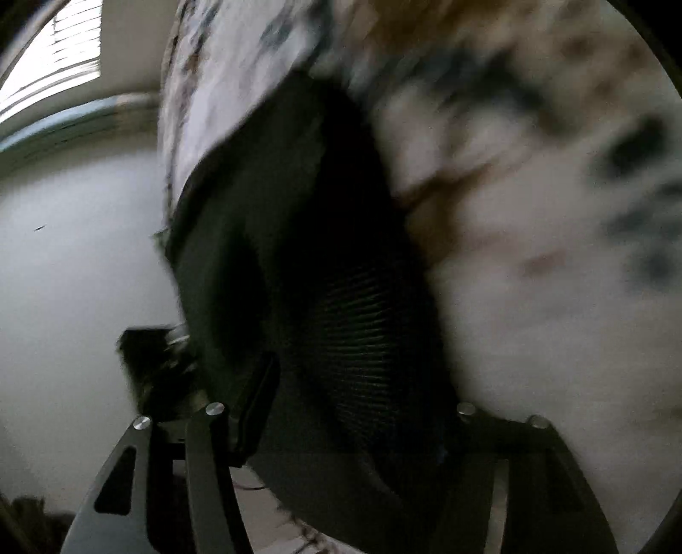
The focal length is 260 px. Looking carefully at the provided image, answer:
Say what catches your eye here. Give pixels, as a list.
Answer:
- bright slatted window [51,56]

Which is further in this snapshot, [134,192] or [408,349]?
[134,192]

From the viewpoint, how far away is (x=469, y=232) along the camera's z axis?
0.063 metres

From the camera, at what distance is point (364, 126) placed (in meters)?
0.082

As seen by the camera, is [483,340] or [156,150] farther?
[156,150]

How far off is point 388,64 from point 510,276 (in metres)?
0.077

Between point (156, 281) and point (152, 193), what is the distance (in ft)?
2.270

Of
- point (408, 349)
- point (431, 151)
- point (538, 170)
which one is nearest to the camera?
point (538, 170)

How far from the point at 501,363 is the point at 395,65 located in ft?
0.322

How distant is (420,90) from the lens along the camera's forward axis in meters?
0.060

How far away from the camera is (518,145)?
0.148 ft

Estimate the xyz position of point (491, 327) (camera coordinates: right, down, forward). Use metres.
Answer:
(0.042, 0.011, 0.064)

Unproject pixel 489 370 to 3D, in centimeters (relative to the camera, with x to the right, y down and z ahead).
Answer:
(4.4, 2.5, 6.7)

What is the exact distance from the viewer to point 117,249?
1.440m

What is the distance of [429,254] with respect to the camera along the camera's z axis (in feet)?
0.252

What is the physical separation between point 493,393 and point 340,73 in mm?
129

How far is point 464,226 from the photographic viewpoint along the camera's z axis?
0.065 metres

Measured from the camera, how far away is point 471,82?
4.7 cm
